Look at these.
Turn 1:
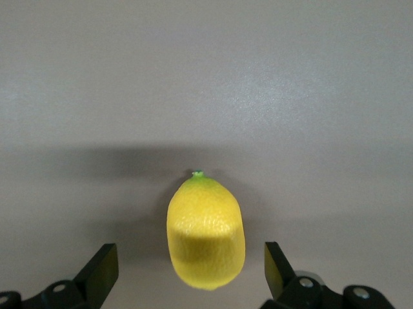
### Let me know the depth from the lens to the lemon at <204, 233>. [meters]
0.166 meters.

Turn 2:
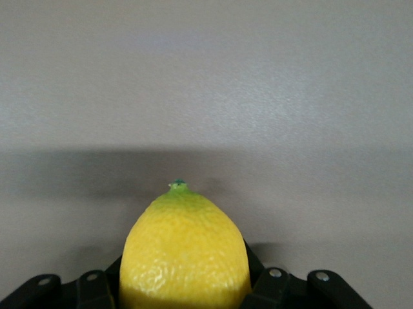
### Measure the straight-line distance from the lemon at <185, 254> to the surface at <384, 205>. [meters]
They're about 0.124 meters apart.

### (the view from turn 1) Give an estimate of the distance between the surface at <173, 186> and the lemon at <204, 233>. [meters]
My estimate is 0.066 meters.

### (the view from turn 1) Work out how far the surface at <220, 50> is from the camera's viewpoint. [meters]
Maybe 0.207 meters.

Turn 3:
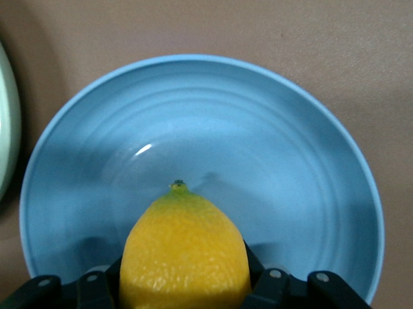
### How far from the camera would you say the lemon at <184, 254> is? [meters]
That's 0.097 meters.

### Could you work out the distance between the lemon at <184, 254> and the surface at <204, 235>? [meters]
It comes to 0.012 meters.

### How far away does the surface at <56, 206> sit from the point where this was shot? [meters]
0.154 meters, roughly.

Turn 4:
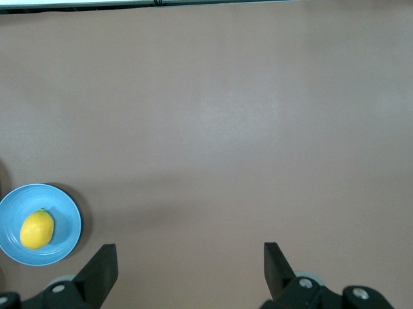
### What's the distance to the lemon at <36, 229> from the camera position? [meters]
About 0.559 meters.

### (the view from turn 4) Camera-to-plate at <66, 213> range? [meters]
0.613 meters, roughly.

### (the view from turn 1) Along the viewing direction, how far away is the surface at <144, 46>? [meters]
Looks like 0.207 meters.

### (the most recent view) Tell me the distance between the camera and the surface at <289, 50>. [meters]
Maybe 0.624 meters.

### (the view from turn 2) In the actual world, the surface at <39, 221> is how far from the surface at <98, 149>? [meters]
Somewhere around 0.056 meters.

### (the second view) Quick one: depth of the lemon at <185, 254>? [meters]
About 0.097 meters.

